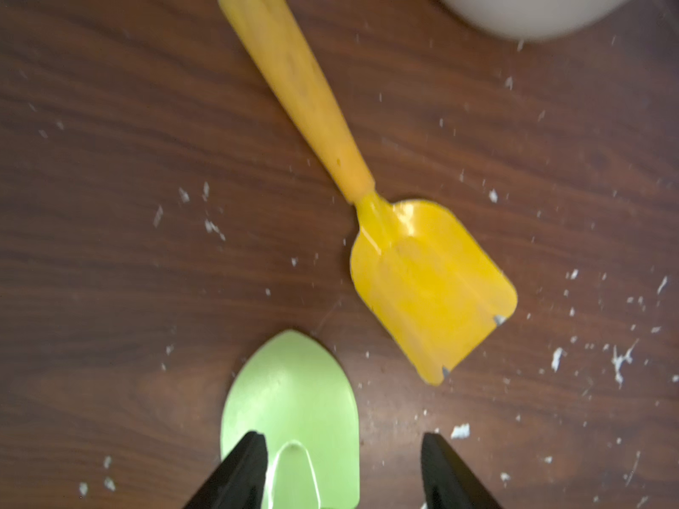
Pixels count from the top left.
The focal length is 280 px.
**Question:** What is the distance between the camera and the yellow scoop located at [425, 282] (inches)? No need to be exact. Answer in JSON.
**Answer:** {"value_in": 7}

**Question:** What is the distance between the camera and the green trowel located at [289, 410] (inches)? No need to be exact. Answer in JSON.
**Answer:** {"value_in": 6}

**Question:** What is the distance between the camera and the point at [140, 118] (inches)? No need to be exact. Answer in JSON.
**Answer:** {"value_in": 6}

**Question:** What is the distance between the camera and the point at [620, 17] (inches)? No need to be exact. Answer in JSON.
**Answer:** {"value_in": 9}

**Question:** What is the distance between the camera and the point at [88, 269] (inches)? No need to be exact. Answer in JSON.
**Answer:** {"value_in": 5}

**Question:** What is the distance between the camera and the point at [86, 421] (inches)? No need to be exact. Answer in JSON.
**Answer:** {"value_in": 5}

